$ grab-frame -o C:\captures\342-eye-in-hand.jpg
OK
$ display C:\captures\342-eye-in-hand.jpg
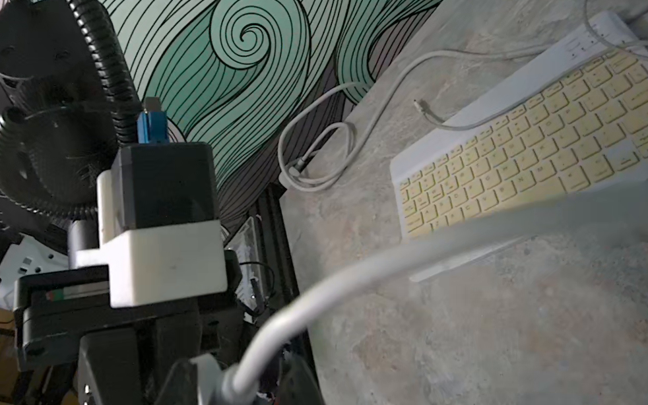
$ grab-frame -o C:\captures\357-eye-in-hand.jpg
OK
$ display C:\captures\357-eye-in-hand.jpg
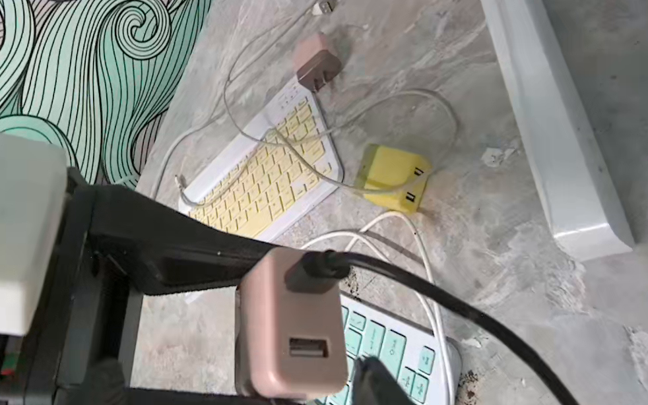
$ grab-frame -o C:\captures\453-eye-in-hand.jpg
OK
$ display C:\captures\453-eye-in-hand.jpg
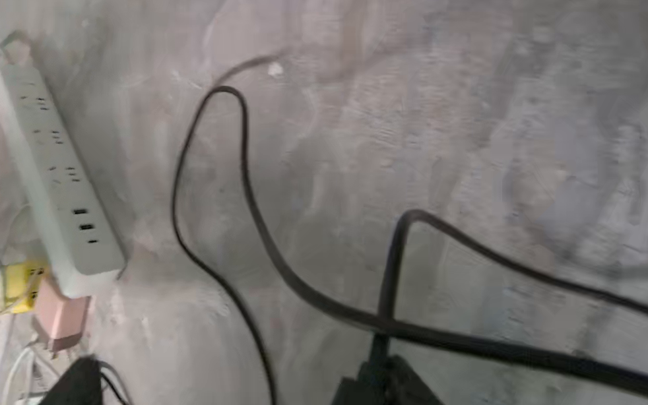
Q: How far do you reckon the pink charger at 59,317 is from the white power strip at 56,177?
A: 4.1 inches
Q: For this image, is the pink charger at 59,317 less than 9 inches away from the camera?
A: No
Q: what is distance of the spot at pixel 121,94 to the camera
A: 12.4 inches
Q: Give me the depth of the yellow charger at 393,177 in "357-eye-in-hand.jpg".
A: 13.7 inches
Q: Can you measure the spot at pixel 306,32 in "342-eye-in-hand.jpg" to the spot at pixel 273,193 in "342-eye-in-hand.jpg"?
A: 10.4 inches
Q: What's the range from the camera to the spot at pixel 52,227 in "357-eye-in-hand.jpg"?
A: 3.6 inches
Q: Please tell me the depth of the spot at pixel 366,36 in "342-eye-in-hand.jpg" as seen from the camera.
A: 27.0 inches
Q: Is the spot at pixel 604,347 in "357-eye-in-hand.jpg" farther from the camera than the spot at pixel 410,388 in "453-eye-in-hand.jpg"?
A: Yes
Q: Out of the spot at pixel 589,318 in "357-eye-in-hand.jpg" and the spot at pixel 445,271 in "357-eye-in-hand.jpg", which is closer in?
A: The spot at pixel 589,318 in "357-eye-in-hand.jpg"
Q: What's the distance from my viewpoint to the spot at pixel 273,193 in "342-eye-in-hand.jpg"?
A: 30.8 inches
